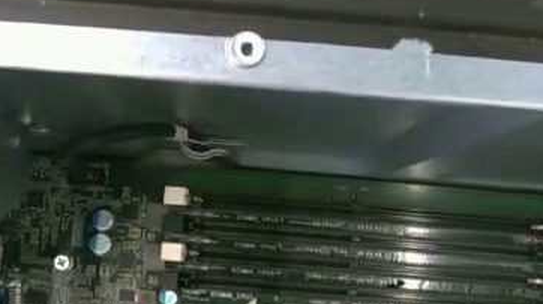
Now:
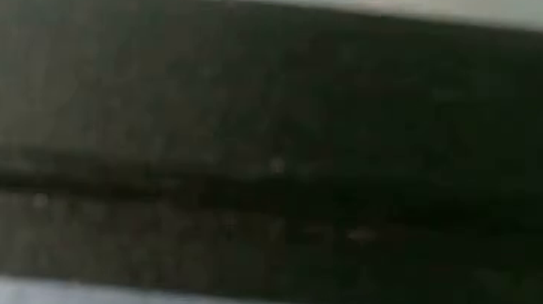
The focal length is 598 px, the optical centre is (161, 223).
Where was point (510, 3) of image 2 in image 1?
out of view
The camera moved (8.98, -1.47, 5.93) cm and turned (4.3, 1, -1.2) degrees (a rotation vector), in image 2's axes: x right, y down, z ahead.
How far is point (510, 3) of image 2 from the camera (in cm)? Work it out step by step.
In image 1: out of view, so can't triangulate
Estimated depth ≈ 21.0 cm
